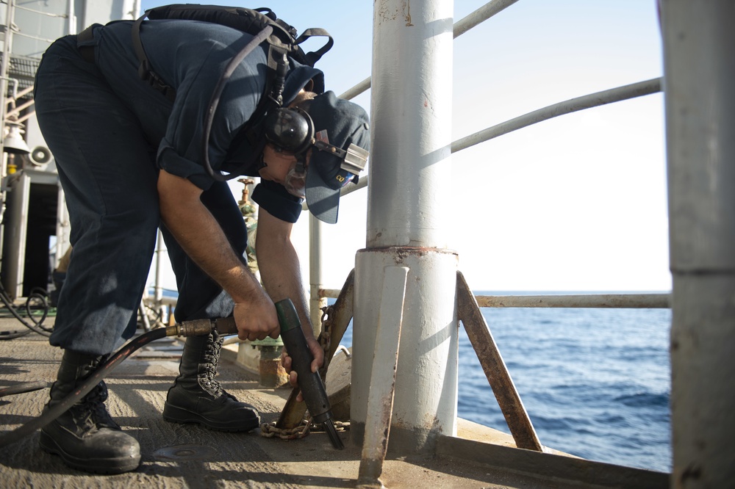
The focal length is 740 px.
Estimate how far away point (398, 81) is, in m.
1.878
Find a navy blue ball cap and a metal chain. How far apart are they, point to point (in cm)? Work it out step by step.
Navy blue ball cap: pixel (328, 164), depth ≈ 196.0 cm
Metal chain: pixel (307, 423), depth ≈ 199.5 cm
Gap across the image ≈ 69.8 cm
Depth gap = 199.5 - 196.0 = 3.5 cm
Total distance = √(gap across the image² + depth gap²) = √(69.8² + 3.5²) = 69.9 cm
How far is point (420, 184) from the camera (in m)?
1.855
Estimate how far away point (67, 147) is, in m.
1.901
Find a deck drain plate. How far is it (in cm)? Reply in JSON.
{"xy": [184, 452], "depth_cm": 184.0}
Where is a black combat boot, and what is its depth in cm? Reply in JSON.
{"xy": [87, 424], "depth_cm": 179.0}
